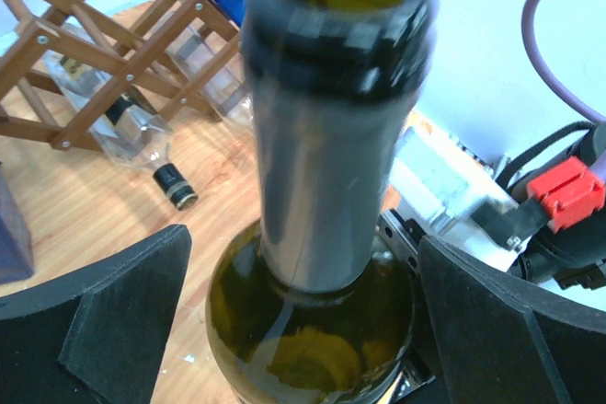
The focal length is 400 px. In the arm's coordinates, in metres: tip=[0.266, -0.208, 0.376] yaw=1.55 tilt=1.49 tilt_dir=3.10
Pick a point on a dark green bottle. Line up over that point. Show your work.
Dark green bottle: at (309, 322)
Where the gripper would land: (203, 385)
Offset right in the image ≈ 0.001 m
Offset up in the image ≈ -0.032 m, after correcting for the viewing angle (in raw pixels, the point is above the landing spot)
Image right, in the arm's axes = (cos(yaw), sin(yaw)) = (cos(1.55), sin(1.55)) = (0.021, 1.000)
Image up, in the arm's axes = (-sin(yaw), cos(yaw)) = (-1.000, 0.021)
Move = offset right × image right + offset up × image up = 0.001 × (0.021, 1.000) + (-0.032) × (-1.000, 0.021) = (0.032, 0.000) m
Target = tip + move = (0.266, -0.208) + (0.032, 0.000) = (0.298, -0.208) m
Distance to move = √(0.032² + 0.000²) = 0.032 m
Lined up before moving (within 0.02 m)? 0.032 ≥ 0.02, so no
